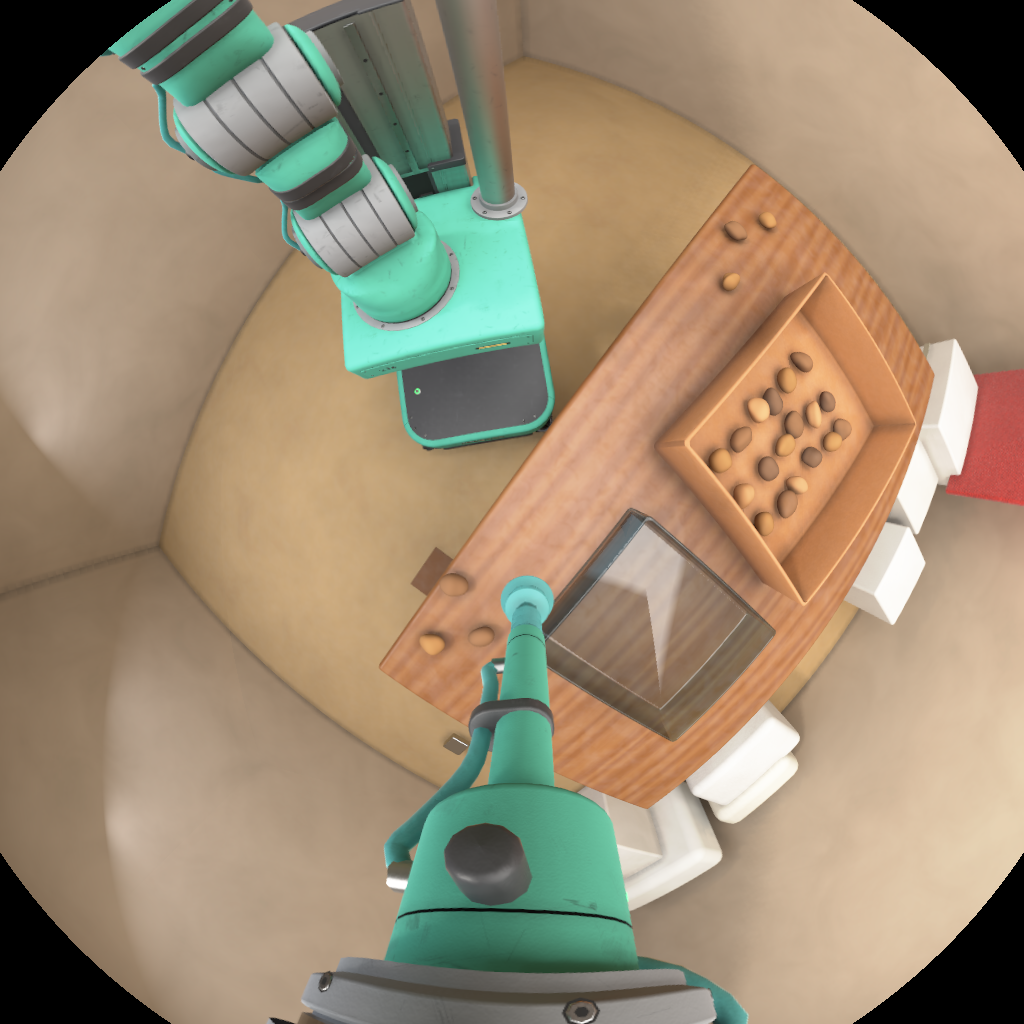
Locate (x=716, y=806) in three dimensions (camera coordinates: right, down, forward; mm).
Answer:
(978, 1408, 1182)

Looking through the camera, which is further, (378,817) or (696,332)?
(378,817)

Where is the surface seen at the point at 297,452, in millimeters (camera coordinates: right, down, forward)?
(-947, -263, 1434)

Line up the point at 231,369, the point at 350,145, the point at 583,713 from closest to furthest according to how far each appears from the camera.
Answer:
1. the point at 350,145
2. the point at 583,713
3. the point at 231,369

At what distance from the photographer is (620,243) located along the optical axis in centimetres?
123.9

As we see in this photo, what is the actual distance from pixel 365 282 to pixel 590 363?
110.7cm

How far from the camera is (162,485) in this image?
1412mm

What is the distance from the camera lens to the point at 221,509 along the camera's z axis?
1.498 m

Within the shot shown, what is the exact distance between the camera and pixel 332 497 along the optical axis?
1.451 metres

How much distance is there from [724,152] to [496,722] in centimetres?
254.6

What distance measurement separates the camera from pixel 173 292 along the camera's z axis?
0.863m

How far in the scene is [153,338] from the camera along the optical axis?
2.973 feet

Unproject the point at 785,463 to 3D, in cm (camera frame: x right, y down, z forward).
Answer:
(59.9, -10.6, 65.3)

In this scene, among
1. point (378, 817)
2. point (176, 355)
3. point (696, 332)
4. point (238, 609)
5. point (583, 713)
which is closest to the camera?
point (696, 332)

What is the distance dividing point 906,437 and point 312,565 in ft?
6.912

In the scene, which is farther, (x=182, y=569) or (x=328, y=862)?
(x=182, y=569)

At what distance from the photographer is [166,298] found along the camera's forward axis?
848 millimetres

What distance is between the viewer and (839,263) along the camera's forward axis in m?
0.567

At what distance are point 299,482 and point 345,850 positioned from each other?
1.646 meters

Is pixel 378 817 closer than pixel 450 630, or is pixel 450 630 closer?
pixel 450 630

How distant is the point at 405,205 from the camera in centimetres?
26.9

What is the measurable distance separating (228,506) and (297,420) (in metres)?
0.619

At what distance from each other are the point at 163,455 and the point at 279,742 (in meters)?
1.573
